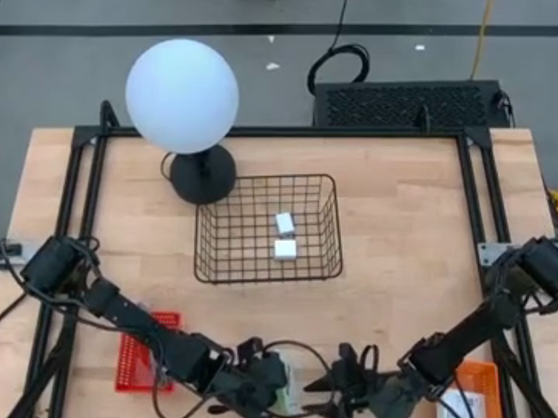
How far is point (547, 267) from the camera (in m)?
0.653
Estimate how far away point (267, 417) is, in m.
0.826
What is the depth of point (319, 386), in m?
0.877
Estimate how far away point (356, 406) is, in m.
0.819
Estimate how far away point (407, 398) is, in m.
0.722
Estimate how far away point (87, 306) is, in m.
0.661
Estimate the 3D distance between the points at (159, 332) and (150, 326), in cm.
1.9
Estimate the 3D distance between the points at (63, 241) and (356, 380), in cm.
50.1
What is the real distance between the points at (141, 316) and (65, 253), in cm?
13.8
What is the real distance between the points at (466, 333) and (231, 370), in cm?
36.1
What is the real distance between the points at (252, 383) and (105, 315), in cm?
24.2
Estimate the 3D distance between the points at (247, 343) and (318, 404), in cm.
17.1
